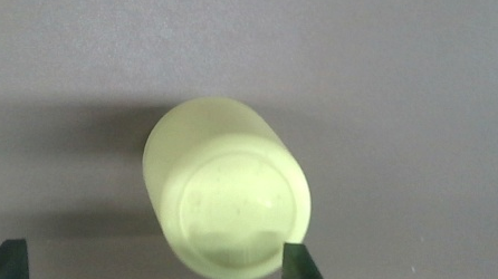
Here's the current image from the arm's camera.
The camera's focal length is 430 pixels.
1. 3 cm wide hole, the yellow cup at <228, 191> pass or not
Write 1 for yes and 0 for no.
0
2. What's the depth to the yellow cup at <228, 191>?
~15.7 cm
